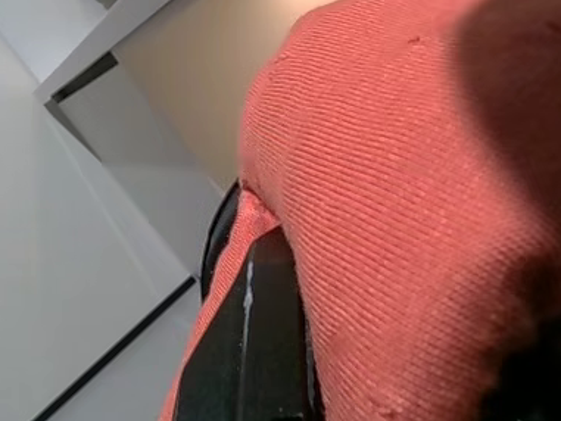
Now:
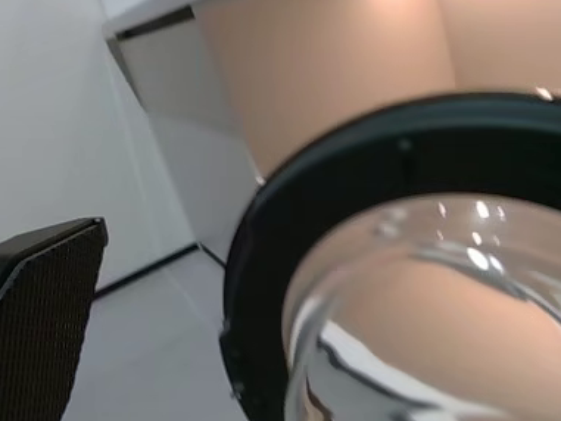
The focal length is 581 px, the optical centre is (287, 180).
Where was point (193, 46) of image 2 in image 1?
[126, 89]
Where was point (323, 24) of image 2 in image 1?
[247, 32]
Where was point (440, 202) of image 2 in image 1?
hidden
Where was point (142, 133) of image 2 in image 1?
[107, 185]
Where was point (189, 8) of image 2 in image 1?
[110, 53]
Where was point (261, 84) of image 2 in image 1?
[203, 108]
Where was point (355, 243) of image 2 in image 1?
hidden
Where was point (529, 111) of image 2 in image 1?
hidden
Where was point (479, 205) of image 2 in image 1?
hidden
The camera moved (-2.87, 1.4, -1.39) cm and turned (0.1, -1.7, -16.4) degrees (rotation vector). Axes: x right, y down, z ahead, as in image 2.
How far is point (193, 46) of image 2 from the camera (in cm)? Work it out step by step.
Same point in image 1: (126, 89)
Lens distortion: small
Without the rotation = (126, 89) rotated by (-0.1, 1.7, 16.4) degrees = (176, 52)
Shift in x = 176 - 193 = -17 px
Pixels from centre = 176 - 287 = -111 px
Depth = (focal length * move right - pixels from centre * move ahead) / shift = (581 * (-2.87) - (-111) * (-1.39)) / (-17) = (-1667.47 - 154.29) / (-17) = -1821.76 / (-17) = 107.2 cm
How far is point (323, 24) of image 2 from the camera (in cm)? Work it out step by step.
Same point in image 1: (247, 32)
Lens distortion: small
Without the rotation = (247, 32) rotated by (-0.1, 1.7, 16.4) degrees = (307, 30)
Shift in x = 307 - 323 = -16 px
Pixels from centre = 307 - 287 = 20 px
Depth = (focal length * move right - pixels from centre * move ahead) / shift = (581 * (-2.87) - 20 * (-1.39)) / (-16) = (-1667.47 - (-27.8)) / (-16) = -1639.67 / (-16) = 102.5 cm
